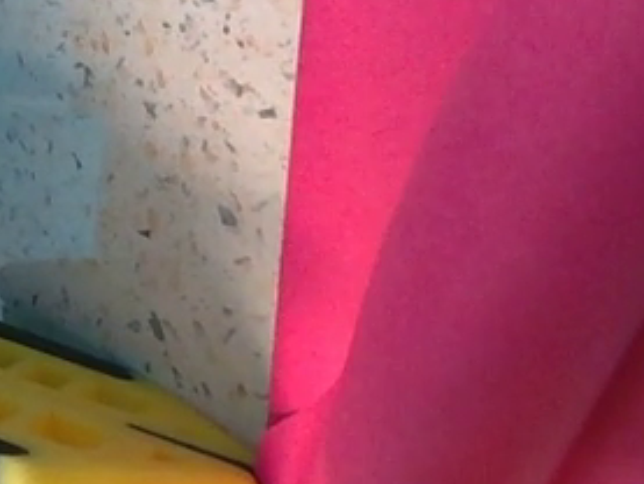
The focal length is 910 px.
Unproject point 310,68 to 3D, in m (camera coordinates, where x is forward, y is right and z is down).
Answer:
(0.124, -0.002, -0.023)

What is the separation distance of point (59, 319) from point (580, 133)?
115 millimetres

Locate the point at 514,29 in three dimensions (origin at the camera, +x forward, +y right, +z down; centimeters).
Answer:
(9.5, 1.9, -2.1)

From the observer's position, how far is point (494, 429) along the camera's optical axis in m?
0.10

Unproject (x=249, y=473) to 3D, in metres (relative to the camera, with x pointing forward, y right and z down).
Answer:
(0.133, -0.011, 0.034)

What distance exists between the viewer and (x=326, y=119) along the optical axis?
123 millimetres

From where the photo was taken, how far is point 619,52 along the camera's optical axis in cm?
8.8

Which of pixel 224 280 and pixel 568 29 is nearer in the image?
pixel 568 29

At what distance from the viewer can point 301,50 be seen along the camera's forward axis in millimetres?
125

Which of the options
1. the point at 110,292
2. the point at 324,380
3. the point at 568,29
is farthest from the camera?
the point at 110,292

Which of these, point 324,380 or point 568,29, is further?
point 324,380

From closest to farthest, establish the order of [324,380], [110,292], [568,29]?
[568,29] < [324,380] < [110,292]

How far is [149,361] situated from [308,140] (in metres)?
0.05

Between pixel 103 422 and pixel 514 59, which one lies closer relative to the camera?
pixel 514 59

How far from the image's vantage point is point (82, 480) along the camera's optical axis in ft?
0.37

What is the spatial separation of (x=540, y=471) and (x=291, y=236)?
1.87 inches

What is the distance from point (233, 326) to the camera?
0.14 m

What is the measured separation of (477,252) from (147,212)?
0.07 meters

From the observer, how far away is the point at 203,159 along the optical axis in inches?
5.59

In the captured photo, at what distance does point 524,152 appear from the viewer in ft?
0.30

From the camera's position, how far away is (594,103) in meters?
0.09

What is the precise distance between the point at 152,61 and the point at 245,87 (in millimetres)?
21
